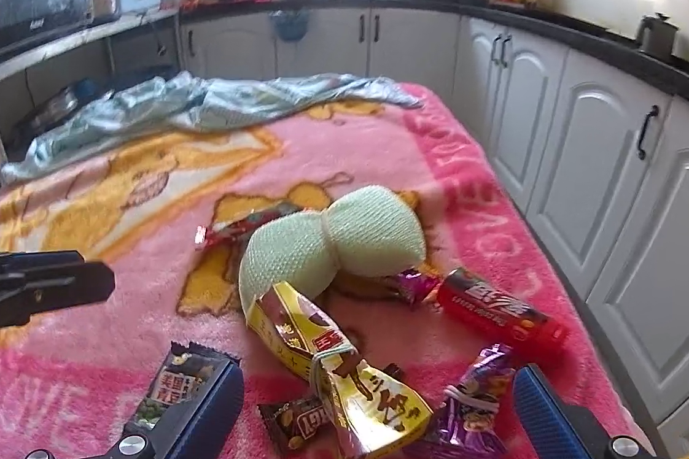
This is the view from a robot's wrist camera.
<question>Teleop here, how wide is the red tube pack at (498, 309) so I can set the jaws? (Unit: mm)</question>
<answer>31</answer>
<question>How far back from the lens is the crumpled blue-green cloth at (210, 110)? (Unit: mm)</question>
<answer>497</answer>
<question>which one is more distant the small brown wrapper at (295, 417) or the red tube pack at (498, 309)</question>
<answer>red tube pack</answer>
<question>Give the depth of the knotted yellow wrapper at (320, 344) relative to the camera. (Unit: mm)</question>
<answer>194</answer>
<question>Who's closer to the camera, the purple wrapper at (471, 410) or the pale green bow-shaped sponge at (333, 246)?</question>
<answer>purple wrapper</answer>
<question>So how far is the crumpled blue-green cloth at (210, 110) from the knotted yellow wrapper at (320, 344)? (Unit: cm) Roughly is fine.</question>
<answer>47</answer>
